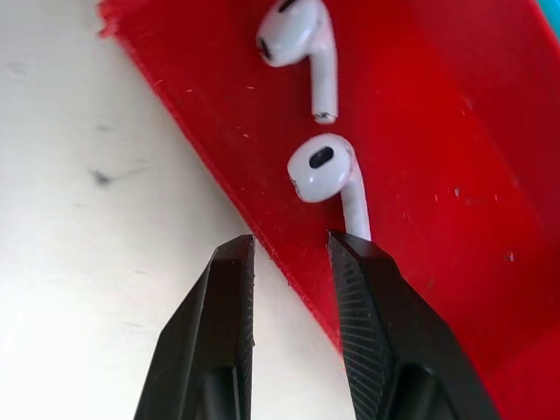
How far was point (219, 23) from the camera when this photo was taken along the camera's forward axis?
0.347 feet

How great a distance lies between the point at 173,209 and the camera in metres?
0.110

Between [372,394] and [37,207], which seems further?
[37,207]

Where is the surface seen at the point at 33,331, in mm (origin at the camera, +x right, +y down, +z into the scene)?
(-74, 36, 109)

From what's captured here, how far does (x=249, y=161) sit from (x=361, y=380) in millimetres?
68

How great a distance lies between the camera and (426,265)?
5.03 inches

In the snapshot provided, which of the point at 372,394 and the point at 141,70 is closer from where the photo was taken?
the point at 372,394

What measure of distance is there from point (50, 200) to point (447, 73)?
0.425 ft

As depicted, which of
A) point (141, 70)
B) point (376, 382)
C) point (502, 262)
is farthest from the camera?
point (502, 262)

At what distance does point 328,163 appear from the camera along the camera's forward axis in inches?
4.14

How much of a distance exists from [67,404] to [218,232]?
0.071 m

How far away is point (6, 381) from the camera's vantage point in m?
0.108

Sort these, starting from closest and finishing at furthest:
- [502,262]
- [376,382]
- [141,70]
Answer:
[376,382], [141,70], [502,262]

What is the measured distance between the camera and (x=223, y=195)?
0.109 meters

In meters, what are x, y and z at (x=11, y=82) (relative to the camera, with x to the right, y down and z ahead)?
(-0.075, -0.036, 0.102)

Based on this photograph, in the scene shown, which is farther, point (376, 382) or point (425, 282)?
point (425, 282)

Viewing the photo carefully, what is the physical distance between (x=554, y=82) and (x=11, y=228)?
15.7 centimetres

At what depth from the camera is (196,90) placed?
0.357 ft

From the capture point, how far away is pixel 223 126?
0.365ft

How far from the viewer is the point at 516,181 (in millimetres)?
132

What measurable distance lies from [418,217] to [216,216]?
2.65 inches

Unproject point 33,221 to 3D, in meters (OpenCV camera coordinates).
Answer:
(-0.072, 0.003, 0.106)
